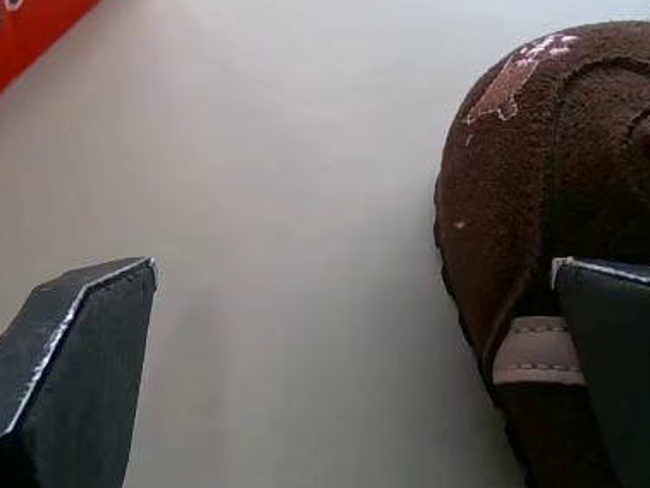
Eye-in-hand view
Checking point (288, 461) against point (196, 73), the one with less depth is point (288, 461).
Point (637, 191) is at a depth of 104 mm.
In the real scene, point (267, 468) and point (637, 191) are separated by 77 mm, point to point.
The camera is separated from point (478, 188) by 125 mm.
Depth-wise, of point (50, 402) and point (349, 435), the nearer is point (50, 402).
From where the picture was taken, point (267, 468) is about 121 mm away.
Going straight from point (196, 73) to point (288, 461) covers 130 mm.
